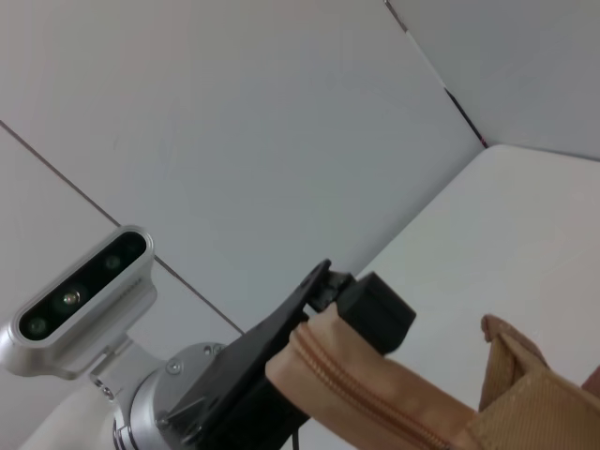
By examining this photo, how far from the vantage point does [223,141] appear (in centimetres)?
66.0

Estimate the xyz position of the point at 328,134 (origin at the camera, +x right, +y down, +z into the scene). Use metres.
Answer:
(0.027, -0.113, 0.701)

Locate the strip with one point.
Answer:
[374,393]

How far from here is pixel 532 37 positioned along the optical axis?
1.738 ft

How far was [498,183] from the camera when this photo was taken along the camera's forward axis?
2.195 feet

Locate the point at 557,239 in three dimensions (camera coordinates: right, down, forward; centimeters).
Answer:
(23.7, 1.2, 54.0)

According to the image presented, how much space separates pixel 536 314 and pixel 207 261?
377 mm

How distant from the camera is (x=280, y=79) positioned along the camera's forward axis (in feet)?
2.180

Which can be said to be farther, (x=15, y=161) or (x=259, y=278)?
(x=259, y=278)

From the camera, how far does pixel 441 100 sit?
0.736m

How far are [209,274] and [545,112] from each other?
0.422 meters

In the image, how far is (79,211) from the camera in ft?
2.055

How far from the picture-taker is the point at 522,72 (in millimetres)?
583

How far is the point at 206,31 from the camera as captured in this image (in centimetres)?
62.3

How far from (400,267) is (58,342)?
1.533ft

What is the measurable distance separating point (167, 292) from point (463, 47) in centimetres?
44.3

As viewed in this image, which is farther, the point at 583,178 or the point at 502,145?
the point at 502,145
